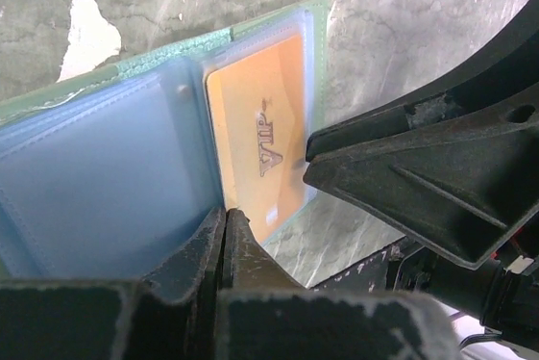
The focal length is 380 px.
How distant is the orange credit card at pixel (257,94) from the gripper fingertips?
2 in
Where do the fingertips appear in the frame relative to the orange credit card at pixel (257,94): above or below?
below
